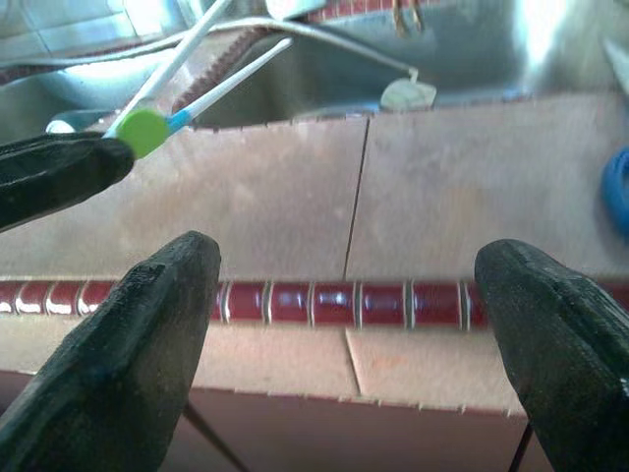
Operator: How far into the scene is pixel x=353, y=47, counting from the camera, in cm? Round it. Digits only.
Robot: 52
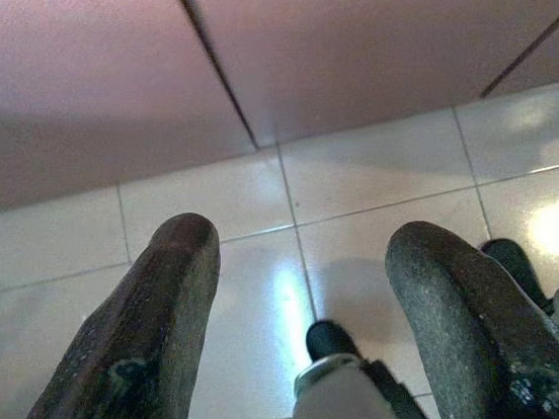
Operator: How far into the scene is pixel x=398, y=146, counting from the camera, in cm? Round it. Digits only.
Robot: 66
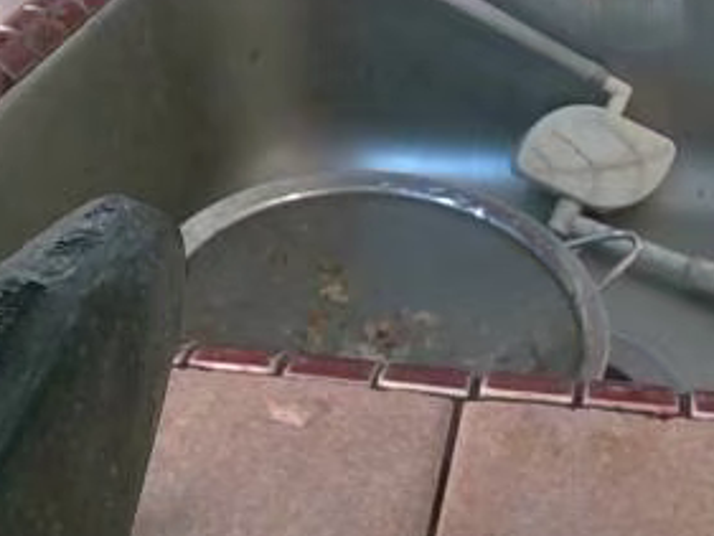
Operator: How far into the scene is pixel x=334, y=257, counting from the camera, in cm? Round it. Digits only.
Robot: 43
